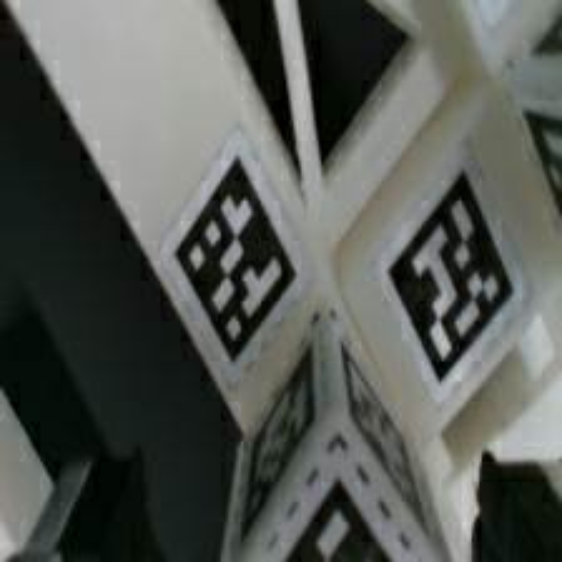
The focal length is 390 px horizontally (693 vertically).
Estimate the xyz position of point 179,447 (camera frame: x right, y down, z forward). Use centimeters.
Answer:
(-5.6, 5.1, 20.9)

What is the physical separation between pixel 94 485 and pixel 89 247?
0.136 metres

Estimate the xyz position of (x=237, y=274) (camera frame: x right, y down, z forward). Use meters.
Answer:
(-0.011, 0.000, 0.090)

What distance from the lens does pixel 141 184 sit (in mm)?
87

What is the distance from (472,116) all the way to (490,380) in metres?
0.130

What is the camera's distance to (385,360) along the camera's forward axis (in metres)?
0.092

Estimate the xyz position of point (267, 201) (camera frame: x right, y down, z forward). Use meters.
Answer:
(-0.004, -0.009, 0.087)

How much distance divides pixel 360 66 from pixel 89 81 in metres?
0.122

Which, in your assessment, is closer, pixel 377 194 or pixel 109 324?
pixel 377 194

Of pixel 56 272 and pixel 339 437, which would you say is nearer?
pixel 339 437

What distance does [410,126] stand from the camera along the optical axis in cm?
9.1

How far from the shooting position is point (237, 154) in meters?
0.086

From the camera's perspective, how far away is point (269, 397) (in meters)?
0.094

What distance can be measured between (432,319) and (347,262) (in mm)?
21

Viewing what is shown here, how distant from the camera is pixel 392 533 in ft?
0.208

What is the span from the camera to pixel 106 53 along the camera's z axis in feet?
0.273

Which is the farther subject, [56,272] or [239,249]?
[56,272]

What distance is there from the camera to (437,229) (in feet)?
0.285

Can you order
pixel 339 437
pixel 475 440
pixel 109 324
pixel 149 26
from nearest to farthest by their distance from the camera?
pixel 339 437
pixel 149 26
pixel 475 440
pixel 109 324

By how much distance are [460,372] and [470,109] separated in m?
0.033

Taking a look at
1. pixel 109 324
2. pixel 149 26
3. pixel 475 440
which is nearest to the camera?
pixel 149 26

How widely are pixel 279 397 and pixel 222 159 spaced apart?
0.106 feet

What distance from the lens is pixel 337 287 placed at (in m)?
0.090
